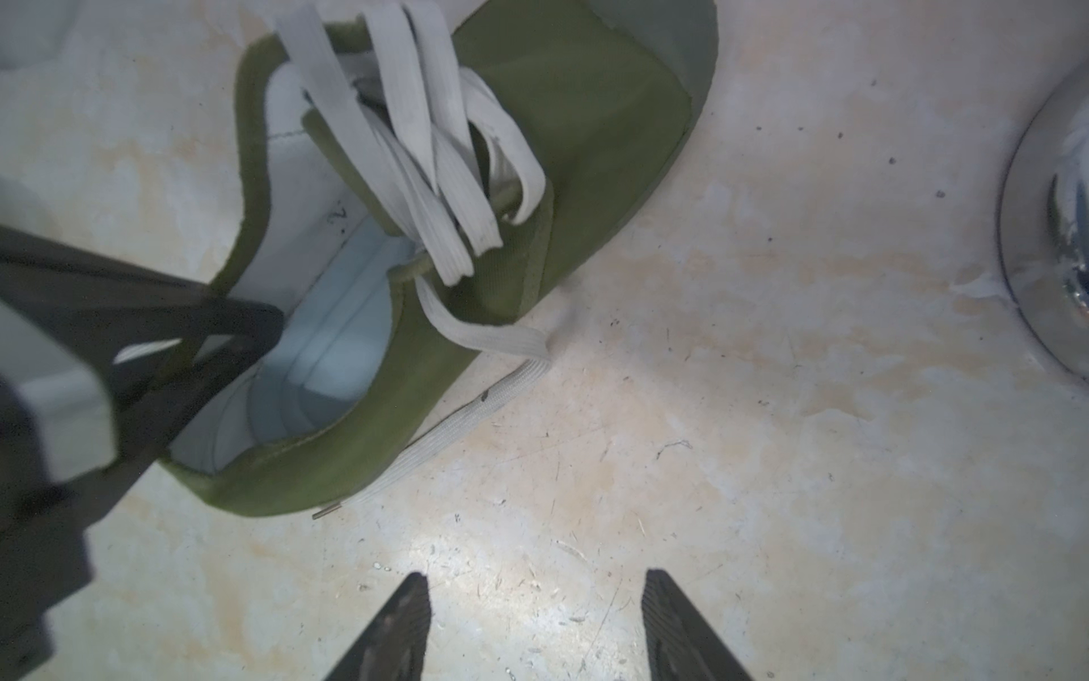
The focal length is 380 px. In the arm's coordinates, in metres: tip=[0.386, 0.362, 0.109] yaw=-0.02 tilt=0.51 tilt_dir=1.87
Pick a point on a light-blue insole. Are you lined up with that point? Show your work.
Light-blue insole: at (330, 330)
Going straight down, the gripper lands at: (572, 471)
Gap right in the image: about -0.095 m
Gap up in the image: about 0.061 m
Image right, in the arm's axes = (cos(yaw), sin(yaw)) = (cos(-0.02), sin(-0.02)) = (1.000, -0.020)
Image up, in the arm's axes = (-sin(yaw), cos(yaw)) = (0.020, 1.000)
Move = gap right * image right + gap up * image up = -0.095 * (1.000, -0.020) + 0.061 * (0.020, 1.000) = (-0.094, 0.063) m
New position = tip + move = (0.386, 0.362) + (-0.094, 0.063) = (0.292, 0.425) m
Distance to move = sqrt((-0.094)^2 + 0.063^2) = 0.113 m
Lined up (within 0.02 m)? 0.113 >= 0.02, so no
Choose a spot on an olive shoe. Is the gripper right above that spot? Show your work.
Olive shoe: at (567, 118)
Going straight down, the gripper lands at: (572, 471)
Gap right in the image: about 0.001 m
Gap up in the image: about 0.130 m
Image right, in the arm's axes = (cos(yaw), sin(yaw)) = (cos(-0.02), sin(-0.02)) = (1.000, -0.020)
Image up, in the arm's axes = (-sin(yaw), cos(yaw)) = (0.020, 1.000)
Move = gap right * image right + gap up * image up = 0.001 * (1.000, -0.020) + 0.130 * (0.020, 1.000) = (0.004, 0.130) m
New position = tip + move = (0.386, 0.362) + (0.004, 0.130) = (0.390, 0.492) m
Distance to move = sqrt(0.004^2 + 0.130^2) = 0.130 m
Lined up (within 0.02 m)? 0.130 >= 0.02, so no
